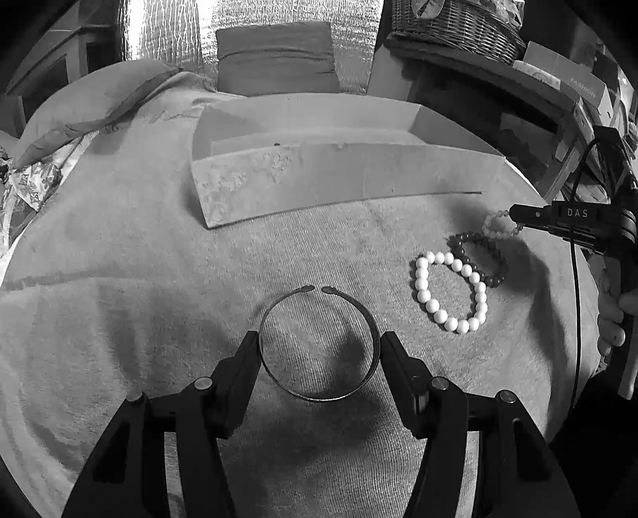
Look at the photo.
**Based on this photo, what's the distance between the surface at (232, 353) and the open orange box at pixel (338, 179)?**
6.1 inches

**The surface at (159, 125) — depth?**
13.3 inches

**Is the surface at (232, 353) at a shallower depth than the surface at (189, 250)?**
yes

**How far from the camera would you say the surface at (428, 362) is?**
5.2 inches

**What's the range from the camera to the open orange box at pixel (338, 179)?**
7.6 inches

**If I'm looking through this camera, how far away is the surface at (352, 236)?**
7.5 inches

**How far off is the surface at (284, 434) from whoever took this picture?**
4.1 inches

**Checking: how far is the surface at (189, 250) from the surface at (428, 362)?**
7.4 inches

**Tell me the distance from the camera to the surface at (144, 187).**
8.8 inches

